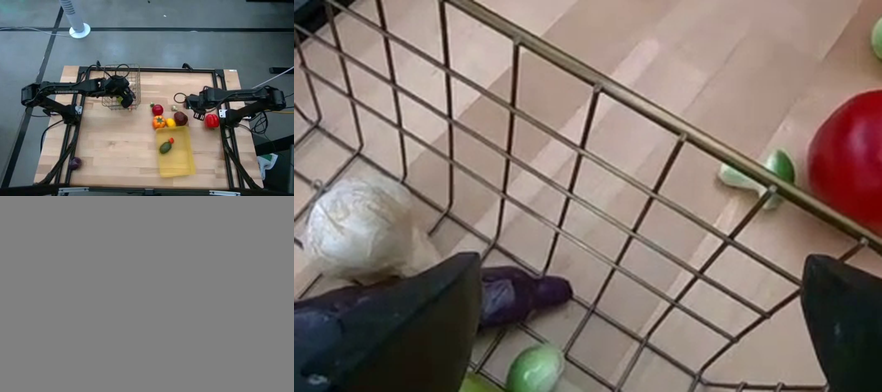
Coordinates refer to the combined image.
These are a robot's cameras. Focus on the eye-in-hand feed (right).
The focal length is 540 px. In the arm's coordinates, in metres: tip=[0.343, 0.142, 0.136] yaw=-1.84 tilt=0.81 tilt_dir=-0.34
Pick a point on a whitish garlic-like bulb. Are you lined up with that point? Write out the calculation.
Whitish garlic-like bulb: pixel (362, 228)
Spot straight below the gripper: (595, 373)
Error right in the image ≈ -0.097 m
Error up in the image ≈ 0.049 m
Image right, in the arm's axes = (cos(yaw), sin(yaw)) = (cos(-1.84), sin(-1.84)) = (-0.266, -0.964)
Image up, in the arm's axes = (-sin(yaw), cos(yaw)) = (0.964, -0.266)
Move = error right × image right + error up × image up = -0.097 × (-0.266, -0.964) + 0.049 × (0.964, -0.266) = (0.073, 0.080) m
Goal = tip + move = (0.343, 0.142) + (0.073, 0.080) = (0.416, 0.222) m
Length of the move = √(0.073² + 0.080²) = 0.108 m
Lined up (within 0.02 m)? 0.108 ≥ 0.02, so no
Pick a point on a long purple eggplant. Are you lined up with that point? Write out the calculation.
Long purple eggplant: pixel (510, 289)
Spot straight below the gripper: (595, 373)
Error right in the image ≈ -0.037 m
Error up in the image ≈ 0.029 m
Image right, in the arm's axes = (cos(yaw), sin(yaw)) = (cos(-1.84), sin(-1.84)) = (-0.266, -0.964)
Image up, in the arm's axes = (-sin(yaw), cos(yaw)) = (0.964, -0.266)
Move = error right × image right + error up × image up = -0.037 × (-0.266, -0.964) + 0.029 × (0.964, -0.266) = (0.038, 0.028) m
Goal = tip + move = (0.343, 0.142) + (0.038, 0.028) = (0.381, 0.170) m
Length of the move = √(0.038² + 0.028²) = 0.047 m
Lined up (within 0.02 m)? 0.047 ≥ 0.02, so no
